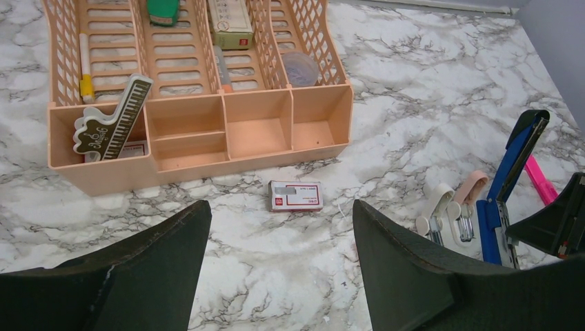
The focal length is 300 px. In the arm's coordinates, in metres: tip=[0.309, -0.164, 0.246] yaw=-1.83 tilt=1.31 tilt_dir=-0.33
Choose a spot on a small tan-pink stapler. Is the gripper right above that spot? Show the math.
Small tan-pink stapler: at (470, 193)
Where the gripper would land: (240, 263)
Error right in the picture ≈ 0.316 m
Error up in the picture ≈ 0.097 m
Picture right, in the arm's axes = (cos(yaw), sin(yaw)) = (cos(-1.83), sin(-1.83)) = (-0.256, -0.967)
Picture up, in the arm's axes = (-sin(yaw), cos(yaw)) = (0.967, -0.256)
Move = error right × picture right + error up × picture up = 0.316 × (-0.256, -0.967) + 0.097 × (0.967, -0.256) = (0.013, -0.330) m
Target = tip + move = (0.309, -0.164) + (0.013, -0.330) = (0.322, -0.494) m
Distance to move = √(0.013² + (-0.330)²) = 0.330 m
Lined up (within 0.02 m)? 0.330 ≥ 0.02, so no
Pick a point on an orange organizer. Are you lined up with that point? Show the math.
Orange organizer: at (207, 148)
Where the gripper would land: (240, 263)
Error right in the picture ≈ -0.052 m
Error up in the picture ≈ 0.131 m
Picture right, in the arm's axes = (cos(yaw), sin(yaw)) = (cos(-1.83), sin(-1.83)) = (-0.256, -0.967)
Picture up, in the arm's axes = (-sin(yaw), cos(yaw)) = (0.967, -0.256)
Move = error right × picture right + error up × picture up = -0.052 × (-0.256, -0.967) + 0.131 × (0.967, -0.256) = (0.140, 0.017) m
Target = tip + move = (0.309, -0.164) + (0.140, 0.017) = (0.449, -0.147) m
Distance to move = √(0.140² + 0.017²) = 0.141 m
Lined up (within 0.02 m)? 0.141 ≥ 0.02, so no
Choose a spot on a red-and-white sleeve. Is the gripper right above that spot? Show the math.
Red-and-white sleeve: at (296, 196)
Where the gripper would land: (240, 263)
Error right in the picture ≈ 0.064 m
Error up in the picture ≈ 0.083 m
Picture right, in the arm's axes = (cos(yaw), sin(yaw)) = (cos(-1.83), sin(-1.83)) = (-0.256, -0.967)
Picture up, in the arm's axes = (-sin(yaw), cos(yaw)) = (0.967, -0.256)
Move = error right × picture right + error up × picture up = 0.064 × (-0.256, -0.967) + 0.083 × (0.967, -0.256) = (0.064, -0.083) m
Target = tip + move = (0.309, -0.164) + (0.064, -0.083) = (0.373, -0.247) m
Distance to move = √(0.064² + (-0.083)²) = 0.105 m
Lined up (within 0.02 m)? 0.105 ≥ 0.02, so no
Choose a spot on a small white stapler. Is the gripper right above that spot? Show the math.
Small white stapler: at (433, 207)
Where the gripper would land: (240, 263)
Error right in the picture ≈ 0.247 m
Error up in the picture ≈ 0.072 m
Picture right, in the arm's axes = (cos(yaw), sin(yaw)) = (cos(-1.83), sin(-1.83)) = (-0.256, -0.967)
Picture up, in the arm's axes = (-sin(yaw), cos(yaw)) = (0.967, -0.256)
Move = error right × picture right + error up × picture up = 0.247 × (-0.256, -0.967) + 0.072 × (0.967, -0.256) = (0.006, -0.257) m
Target = tip + move = (0.309, -0.164) + (0.006, -0.257) = (0.315, -0.421) m
Distance to move = √(0.006² + (-0.257)²) = 0.257 m
Lined up (within 0.02 m)? 0.257 ≥ 0.02, so no
